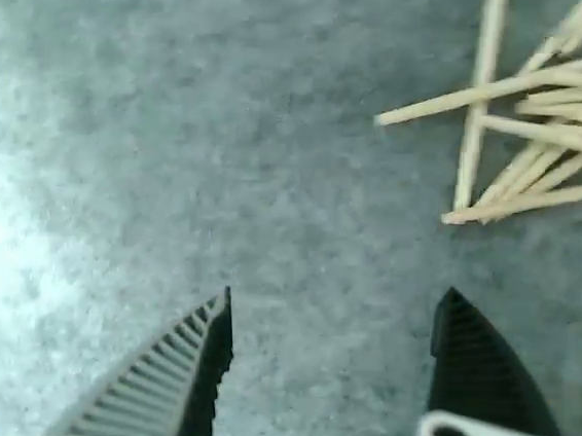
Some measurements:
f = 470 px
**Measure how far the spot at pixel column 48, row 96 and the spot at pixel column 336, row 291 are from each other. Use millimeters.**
132 mm

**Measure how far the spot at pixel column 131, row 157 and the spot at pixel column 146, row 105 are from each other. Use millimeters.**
21 mm

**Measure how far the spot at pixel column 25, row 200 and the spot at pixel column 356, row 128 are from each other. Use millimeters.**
130 mm

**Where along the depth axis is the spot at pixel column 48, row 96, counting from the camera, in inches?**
7 in

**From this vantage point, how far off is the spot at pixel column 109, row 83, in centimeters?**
17 cm

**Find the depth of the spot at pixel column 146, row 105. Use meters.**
0.17 m

